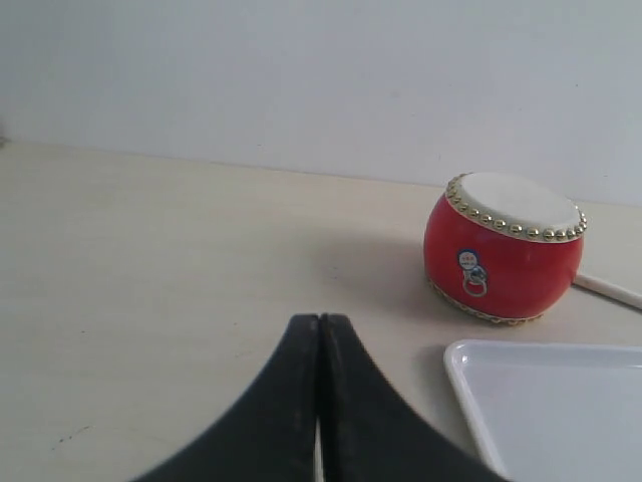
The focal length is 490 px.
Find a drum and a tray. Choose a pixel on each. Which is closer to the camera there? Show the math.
Drum: at (502, 248), depth: about 44.3 cm
Tray: at (471, 403), depth: about 38.7 cm
Depths: 38.7 < 44.3
Closer to the camera: tray
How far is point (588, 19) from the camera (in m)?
0.64
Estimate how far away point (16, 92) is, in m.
0.65
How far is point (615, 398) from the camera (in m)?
0.41
